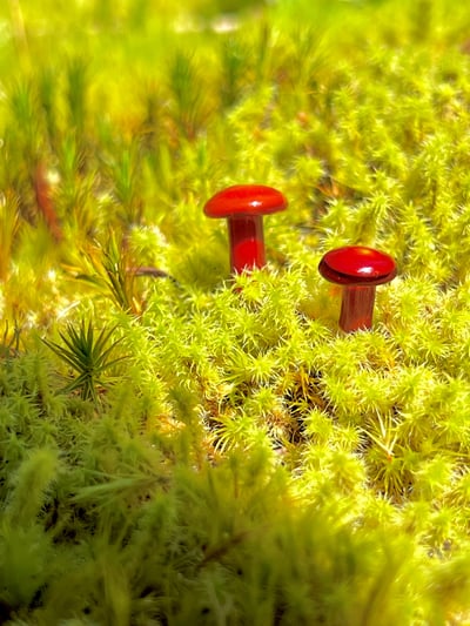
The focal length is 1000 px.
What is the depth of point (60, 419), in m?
0.23
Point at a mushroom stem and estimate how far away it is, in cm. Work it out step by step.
Position in the image: (246, 242)
Opposite edges: (246, 215), (247, 269)
Size in pixels = sqrt((247 - 246)**2 + (269 - 215)**2) = 54 px
Real size ~ 1.4 cm
Distance from the camera = focal length * real size / size in pixels = 1000 * 1.4 / 54 = 25.9 cm
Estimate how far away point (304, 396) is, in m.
0.24
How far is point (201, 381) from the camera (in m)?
0.24
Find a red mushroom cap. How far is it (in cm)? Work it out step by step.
Position in the image: (246, 201)
Opposite edges: (205, 206), (284, 197)
Size in pixels = sqrt((284 - 205)**2 + (206 - 197)**2) = 80 px
Real size ~ 2.0 cm
Distance from the camera = focal length * real size / size in pixels = 1000 * 2.0 / 80 = 25.0 cm
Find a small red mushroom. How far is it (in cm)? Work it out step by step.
Position in the image: (246, 221)
Opposite edges: (244, 269), (247, 184)
Size in pixels = sqrt((247 - 244)**2 + (269 - 184)**2) = 85 px
Real size ~ 2.1 cm
Distance from the camera = focal length * real size / size in pixels = 1000 * 2.1 / 85 = 24.7 cm
